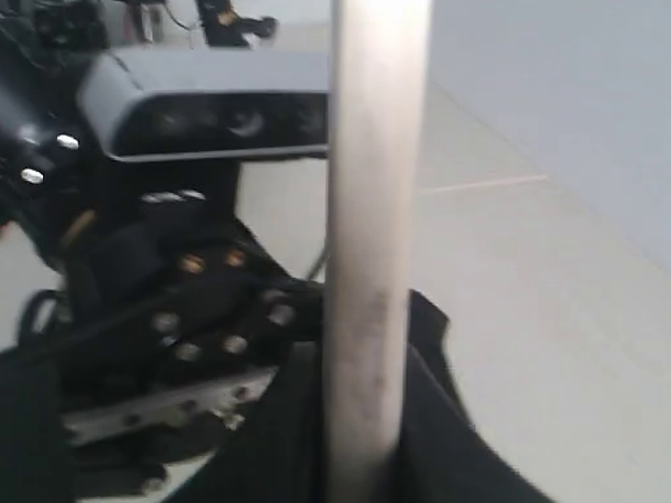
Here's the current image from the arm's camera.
how far away is the spot at x=293, y=42 from the camera in this shot
I need it in metres. Roughly is fine. Number only.
1.64

depth from camera for the spot at x=550, y=412
I need it in metres. Roughly is fine. Number only.
0.49

How far does the spot at x=659, y=110 lie from the point of view of this shot? I need it in metres. Roughly is fine. Number only.
0.61

Work out how far the spot at x=373, y=267 is from the camera's viewpoint. I need it in metres. Roughly is fine. Number only.
0.08

camera to the spot at x=385, y=224 distance pls
I need it in metres. Roughly is fine. Number only.
0.08

I wonder if the spot at x=534, y=63 is further away from the camera than the spot at x=537, y=411. Yes or no?
yes

